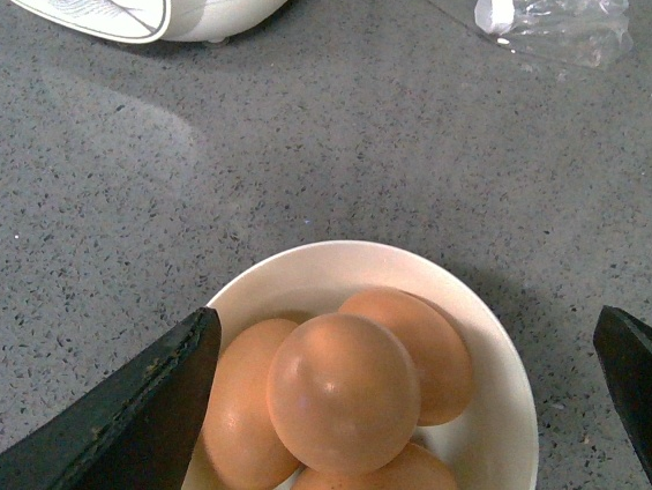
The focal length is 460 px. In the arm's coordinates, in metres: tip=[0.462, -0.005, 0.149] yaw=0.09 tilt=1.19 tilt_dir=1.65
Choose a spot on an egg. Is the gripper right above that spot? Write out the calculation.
Egg: pixel (344, 386)
Going straight down, the gripper lands at: (388, 357)
Offset right in the image: about -0.012 m
Offset up in the image: about -0.007 m
Image right, in the arm's axes = (cos(yaw), sin(yaw)) = (cos(0.09), sin(0.09)) = (0.996, 0.090)
Image up, in the arm's axes = (-sin(yaw), cos(yaw)) = (-0.090, 0.996)
Move = offset right * image right + offset up * image up = -0.012 * (0.996, 0.090) + (-0.007) * (-0.090, 0.996) = (-0.011, -0.008) m
New position = tip + move = (0.462, -0.005) + (-0.011, -0.008) = (0.451, -0.013) m
Distance to move = sqrt((-0.011)^2 + (-0.008)^2) = 0.014 m
Lined up (within 0.02 m)? 0.014 < 0.02, so yes
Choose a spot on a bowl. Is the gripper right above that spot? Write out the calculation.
Bowl: pixel (319, 275)
Going straight down, the gripper lands at: (388, 357)
Offset right in the image: about -0.022 m
Offset up in the image: about 0.047 m
Image right, in the arm's axes = (cos(yaw), sin(yaw)) = (cos(0.09), sin(0.09)) = (0.996, 0.090)
Image up, in the arm's axes = (-sin(yaw), cos(yaw)) = (-0.090, 0.996)
Move = offset right * image right + offset up * image up = -0.022 * (0.996, 0.090) + 0.047 * (-0.090, 0.996) = (-0.026, 0.045) m
New position = tip + move = (0.462, -0.005) + (-0.026, 0.045) = (0.436, 0.040) m
Distance to move = sqrt((-0.026)^2 + 0.045^2) = 0.052 m
Lined up (within 0.02 m)? 0.052 >= 0.02, so no
